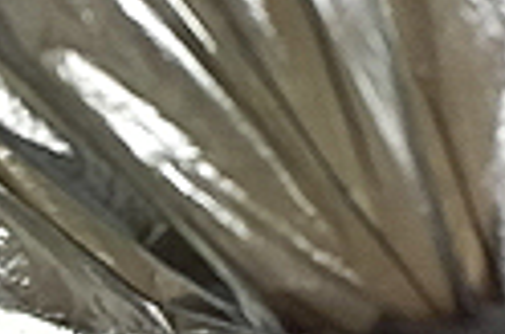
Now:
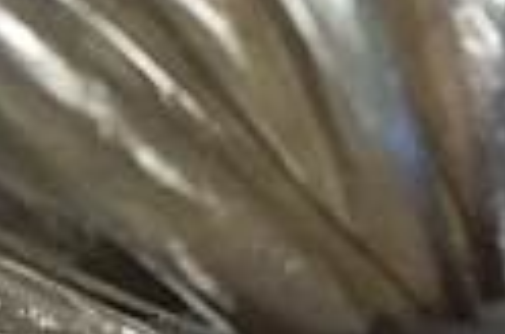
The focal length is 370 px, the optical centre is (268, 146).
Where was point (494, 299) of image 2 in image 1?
on the gripper
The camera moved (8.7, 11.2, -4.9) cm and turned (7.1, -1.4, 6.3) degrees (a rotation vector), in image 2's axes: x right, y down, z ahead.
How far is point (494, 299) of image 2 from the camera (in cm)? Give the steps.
Match in image 1: it moves with the camera, so can't triangulate
Depth: about 9.3 cm
